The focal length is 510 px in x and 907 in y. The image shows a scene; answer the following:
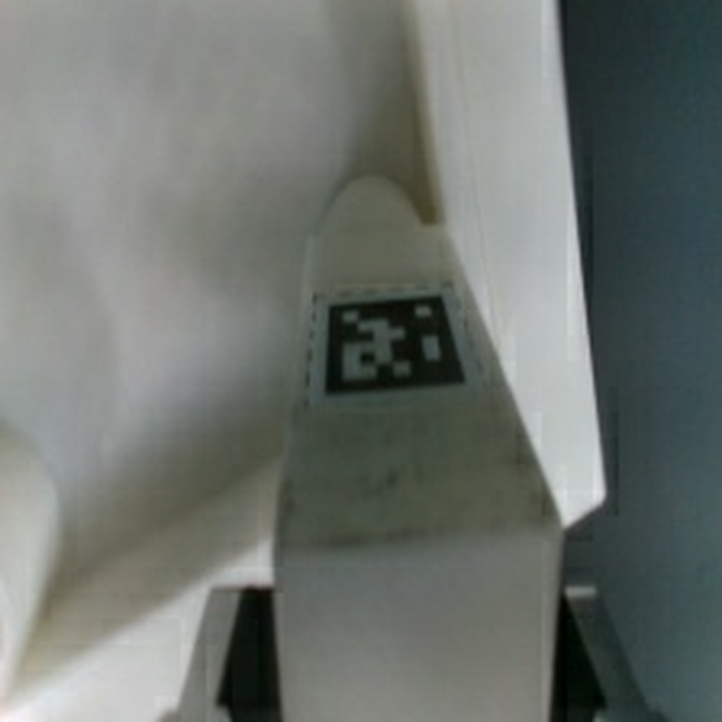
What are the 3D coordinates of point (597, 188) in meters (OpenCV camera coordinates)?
(0.064, -0.026, 0.140)

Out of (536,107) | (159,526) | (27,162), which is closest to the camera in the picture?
(536,107)

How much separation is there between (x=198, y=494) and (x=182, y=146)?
2.24 inches

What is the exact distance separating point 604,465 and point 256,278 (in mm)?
110

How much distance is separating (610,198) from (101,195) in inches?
5.35

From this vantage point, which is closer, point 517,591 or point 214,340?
point 517,591

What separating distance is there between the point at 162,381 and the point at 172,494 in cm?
2.0

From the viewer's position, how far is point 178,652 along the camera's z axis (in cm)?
13.2

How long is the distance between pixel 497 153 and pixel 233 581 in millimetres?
87

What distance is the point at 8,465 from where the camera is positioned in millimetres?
144

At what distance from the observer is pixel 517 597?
0.199 ft

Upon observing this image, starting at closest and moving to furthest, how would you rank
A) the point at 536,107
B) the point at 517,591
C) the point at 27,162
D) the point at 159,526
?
1. the point at 517,591
2. the point at 536,107
3. the point at 27,162
4. the point at 159,526

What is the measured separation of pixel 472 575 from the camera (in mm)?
60

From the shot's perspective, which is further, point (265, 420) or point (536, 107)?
point (265, 420)

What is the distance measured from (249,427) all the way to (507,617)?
100 mm

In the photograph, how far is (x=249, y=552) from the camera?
0.441 feet

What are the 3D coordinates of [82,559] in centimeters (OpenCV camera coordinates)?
(-8.5, 3.4, 15.2)

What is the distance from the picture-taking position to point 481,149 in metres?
0.108

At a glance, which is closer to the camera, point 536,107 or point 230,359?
point 536,107

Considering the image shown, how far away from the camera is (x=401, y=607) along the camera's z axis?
0.198ft

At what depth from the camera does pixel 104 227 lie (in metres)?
0.133

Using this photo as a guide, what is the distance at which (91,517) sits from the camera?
15.0cm

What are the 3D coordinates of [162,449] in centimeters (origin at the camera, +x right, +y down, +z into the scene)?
(-5.8, 1.5, 14.7)
